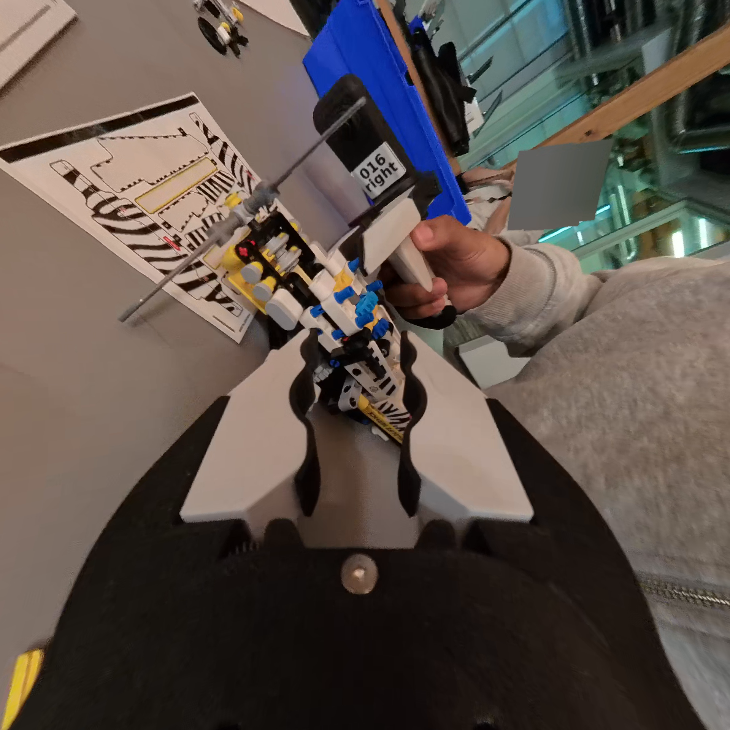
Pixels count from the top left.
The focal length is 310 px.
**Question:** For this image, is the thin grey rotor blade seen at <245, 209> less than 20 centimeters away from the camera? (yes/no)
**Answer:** Yes.

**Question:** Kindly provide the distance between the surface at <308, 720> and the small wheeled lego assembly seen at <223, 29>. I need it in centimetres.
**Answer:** 39.8 centimeters.

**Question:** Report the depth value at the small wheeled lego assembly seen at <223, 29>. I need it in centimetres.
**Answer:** 25.1 centimeters.

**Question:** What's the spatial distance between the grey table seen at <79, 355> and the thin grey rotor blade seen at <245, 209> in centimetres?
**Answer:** 8.6 centimeters.

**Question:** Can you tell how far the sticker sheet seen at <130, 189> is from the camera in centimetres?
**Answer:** 14.4 centimeters.

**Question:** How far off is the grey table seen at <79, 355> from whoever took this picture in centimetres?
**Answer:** 10.7 centimeters.

